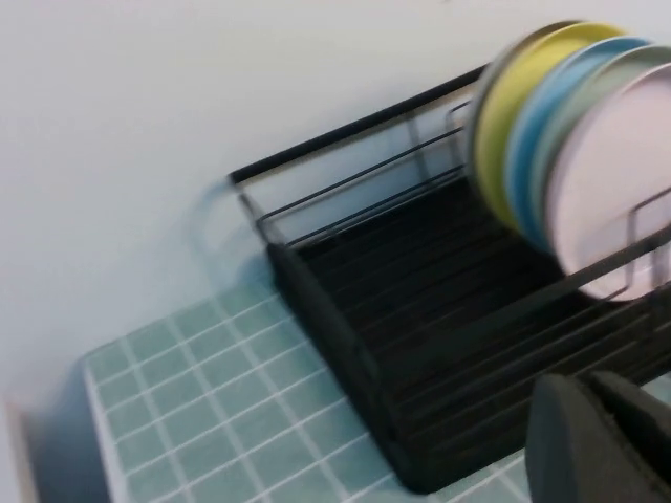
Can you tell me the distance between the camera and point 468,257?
2.014 feet

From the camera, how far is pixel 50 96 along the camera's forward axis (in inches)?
21.24

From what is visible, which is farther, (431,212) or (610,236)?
(431,212)

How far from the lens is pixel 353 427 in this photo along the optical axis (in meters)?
0.53

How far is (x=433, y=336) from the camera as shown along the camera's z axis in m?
0.54

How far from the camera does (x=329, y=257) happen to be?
2.201 feet

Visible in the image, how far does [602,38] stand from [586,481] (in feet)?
1.61

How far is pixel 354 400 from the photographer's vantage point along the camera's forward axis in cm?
52.6

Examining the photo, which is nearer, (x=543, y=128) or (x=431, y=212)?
(x=543, y=128)

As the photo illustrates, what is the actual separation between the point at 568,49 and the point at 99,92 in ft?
1.26

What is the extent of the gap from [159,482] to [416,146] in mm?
416

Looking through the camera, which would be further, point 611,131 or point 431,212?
point 431,212

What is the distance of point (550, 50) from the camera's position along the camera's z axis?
19.07 inches

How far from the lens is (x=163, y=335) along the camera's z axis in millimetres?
680

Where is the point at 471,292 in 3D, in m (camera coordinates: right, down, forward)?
(0.119, 0.032, 0.571)

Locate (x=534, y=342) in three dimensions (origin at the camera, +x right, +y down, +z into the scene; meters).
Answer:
(0.156, 0.068, 0.511)

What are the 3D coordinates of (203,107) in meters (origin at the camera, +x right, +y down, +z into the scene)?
(-0.124, -0.139, 0.591)

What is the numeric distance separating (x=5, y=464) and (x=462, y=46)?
23.70 inches

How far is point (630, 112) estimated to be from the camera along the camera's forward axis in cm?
44.6

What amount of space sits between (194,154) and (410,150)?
229 mm

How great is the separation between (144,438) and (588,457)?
1.791 ft
